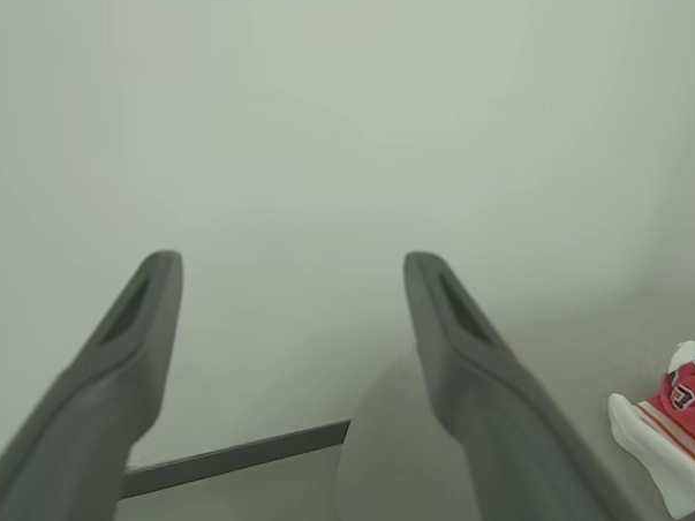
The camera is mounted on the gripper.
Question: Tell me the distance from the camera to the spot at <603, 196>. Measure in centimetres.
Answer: about 114.6 cm

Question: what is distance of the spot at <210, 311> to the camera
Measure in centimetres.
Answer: about 81.5 cm

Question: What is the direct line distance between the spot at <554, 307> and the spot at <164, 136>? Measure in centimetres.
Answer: about 89.1 cm

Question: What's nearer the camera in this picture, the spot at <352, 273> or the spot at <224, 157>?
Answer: the spot at <224, 157>

